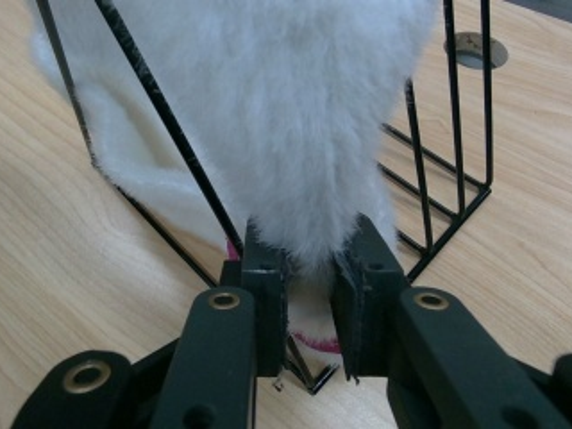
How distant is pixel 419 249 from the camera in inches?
8.48

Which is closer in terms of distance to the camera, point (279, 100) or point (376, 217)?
point (279, 100)

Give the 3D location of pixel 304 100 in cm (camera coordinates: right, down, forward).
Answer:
(0.4, -2.2, 7.5)

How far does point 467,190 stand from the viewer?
24.0 centimetres

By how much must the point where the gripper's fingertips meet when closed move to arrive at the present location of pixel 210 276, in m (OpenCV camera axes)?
(-0.045, 0.026, 0.092)

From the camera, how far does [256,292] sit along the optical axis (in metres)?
0.077

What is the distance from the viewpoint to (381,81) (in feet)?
0.242

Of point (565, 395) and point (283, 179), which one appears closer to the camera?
point (565, 395)

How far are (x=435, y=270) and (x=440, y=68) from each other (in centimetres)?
17.4

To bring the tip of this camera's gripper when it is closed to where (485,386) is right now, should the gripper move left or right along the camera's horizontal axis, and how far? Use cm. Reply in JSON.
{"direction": "right", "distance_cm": 2.1}

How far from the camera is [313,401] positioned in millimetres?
175

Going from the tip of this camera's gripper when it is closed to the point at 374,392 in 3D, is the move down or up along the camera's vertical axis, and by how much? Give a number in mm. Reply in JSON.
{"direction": "down", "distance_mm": 75}

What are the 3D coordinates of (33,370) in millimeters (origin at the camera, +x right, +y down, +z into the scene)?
(-120, 74, 179)

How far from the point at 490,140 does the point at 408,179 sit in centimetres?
4.9

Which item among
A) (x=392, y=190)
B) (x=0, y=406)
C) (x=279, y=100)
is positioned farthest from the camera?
(x=392, y=190)

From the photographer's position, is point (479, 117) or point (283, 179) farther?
point (479, 117)

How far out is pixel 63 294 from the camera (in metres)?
0.200

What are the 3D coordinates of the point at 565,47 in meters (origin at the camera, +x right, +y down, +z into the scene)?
(0.226, -0.135, 0.319)

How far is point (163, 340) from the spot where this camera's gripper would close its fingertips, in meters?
0.114

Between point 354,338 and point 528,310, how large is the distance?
16.5 centimetres

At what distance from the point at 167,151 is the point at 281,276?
0.337ft

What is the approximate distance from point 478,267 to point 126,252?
0.633 feet

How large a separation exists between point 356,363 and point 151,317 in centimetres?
14.2

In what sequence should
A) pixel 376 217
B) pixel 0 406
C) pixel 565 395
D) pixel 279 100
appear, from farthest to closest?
1. pixel 0 406
2. pixel 376 217
3. pixel 279 100
4. pixel 565 395

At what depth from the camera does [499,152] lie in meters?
0.258

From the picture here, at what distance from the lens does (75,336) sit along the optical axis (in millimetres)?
188

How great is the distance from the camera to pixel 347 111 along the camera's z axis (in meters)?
0.076
